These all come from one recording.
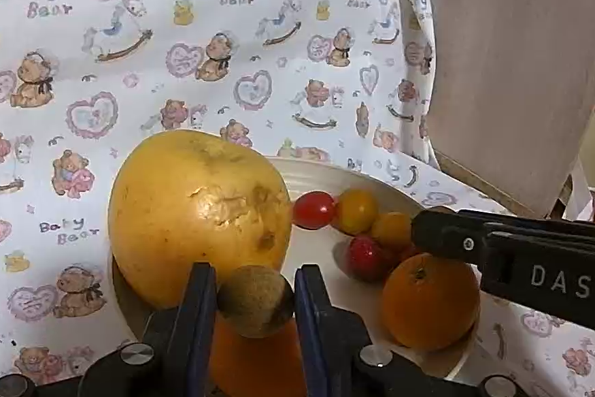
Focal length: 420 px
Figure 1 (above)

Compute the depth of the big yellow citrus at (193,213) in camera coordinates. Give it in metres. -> 0.156
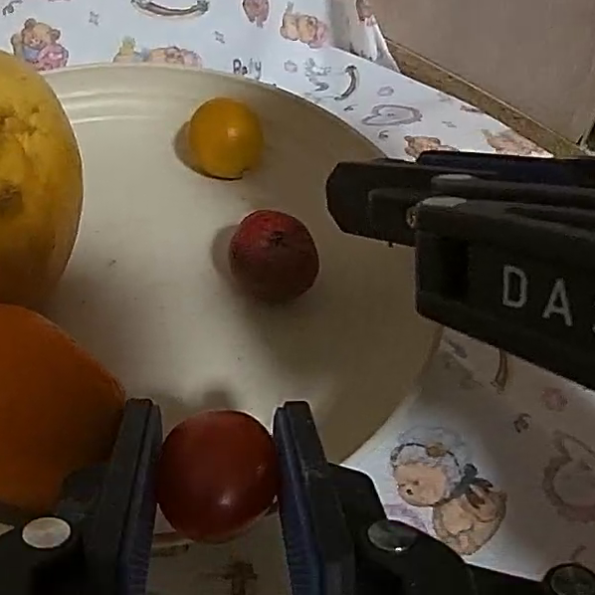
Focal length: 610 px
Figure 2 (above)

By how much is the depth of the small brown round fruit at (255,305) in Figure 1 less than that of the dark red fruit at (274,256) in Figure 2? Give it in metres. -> 0.058
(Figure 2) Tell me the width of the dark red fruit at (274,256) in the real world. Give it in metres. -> 0.027
